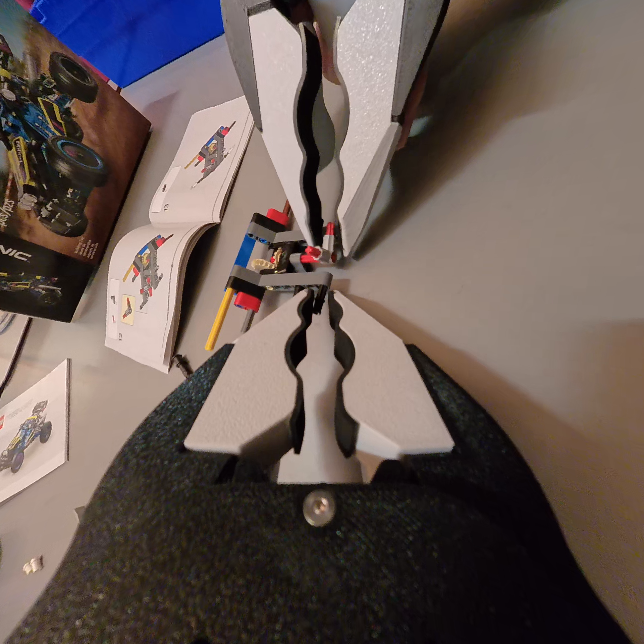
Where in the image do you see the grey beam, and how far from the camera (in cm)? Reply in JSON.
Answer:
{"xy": [296, 278], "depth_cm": 15.6}

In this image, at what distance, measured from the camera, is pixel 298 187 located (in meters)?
0.14

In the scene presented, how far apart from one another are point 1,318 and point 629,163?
0.63 m

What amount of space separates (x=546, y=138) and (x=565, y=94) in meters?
0.03

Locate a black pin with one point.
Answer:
(318, 304)

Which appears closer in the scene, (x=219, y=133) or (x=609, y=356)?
(x=609, y=356)

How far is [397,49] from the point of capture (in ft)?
0.33

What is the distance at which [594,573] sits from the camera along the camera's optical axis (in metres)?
0.09

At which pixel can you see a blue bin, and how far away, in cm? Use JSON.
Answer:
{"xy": [139, 31], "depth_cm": 33.0}

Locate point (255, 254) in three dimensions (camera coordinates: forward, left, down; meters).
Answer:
(0.201, 0.050, -0.051)

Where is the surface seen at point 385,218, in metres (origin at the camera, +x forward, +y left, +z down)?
(0.161, -0.038, -0.062)

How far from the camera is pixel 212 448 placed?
6.4cm

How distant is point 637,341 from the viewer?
0.10 meters

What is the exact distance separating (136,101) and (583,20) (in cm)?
49.3

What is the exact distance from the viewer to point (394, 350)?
9.4 cm

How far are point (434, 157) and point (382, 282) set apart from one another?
0.263 feet

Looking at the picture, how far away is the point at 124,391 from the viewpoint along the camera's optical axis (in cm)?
22.9

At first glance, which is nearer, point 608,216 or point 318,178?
point 608,216

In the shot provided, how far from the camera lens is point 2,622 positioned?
22.2 cm

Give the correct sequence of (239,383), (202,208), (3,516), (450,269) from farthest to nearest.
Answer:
(3,516) > (202,208) > (450,269) > (239,383)

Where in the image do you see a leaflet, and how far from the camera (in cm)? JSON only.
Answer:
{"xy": [31, 428], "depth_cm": 27.5}
